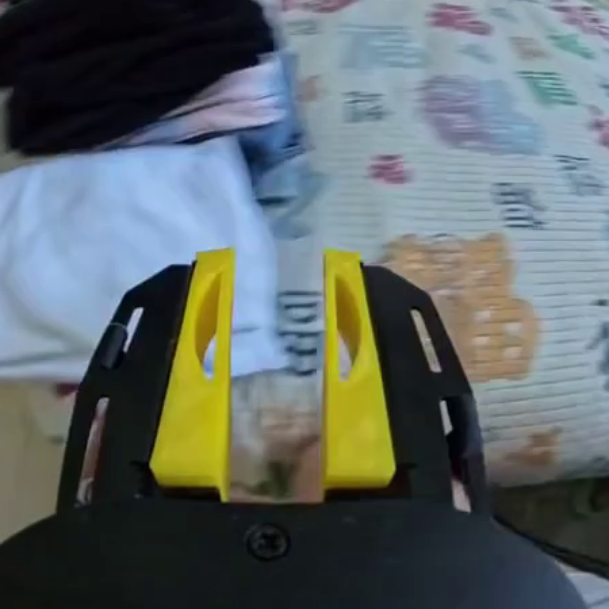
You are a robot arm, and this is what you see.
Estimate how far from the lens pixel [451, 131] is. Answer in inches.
approx. 17.1 in
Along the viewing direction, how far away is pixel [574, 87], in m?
approx. 0.470 m
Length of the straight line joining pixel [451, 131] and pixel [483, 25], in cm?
approx. 34.0 cm
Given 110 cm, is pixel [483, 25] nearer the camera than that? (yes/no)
yes
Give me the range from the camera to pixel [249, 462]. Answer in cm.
approx. 33.6 cm
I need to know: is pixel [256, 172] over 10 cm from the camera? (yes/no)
yes
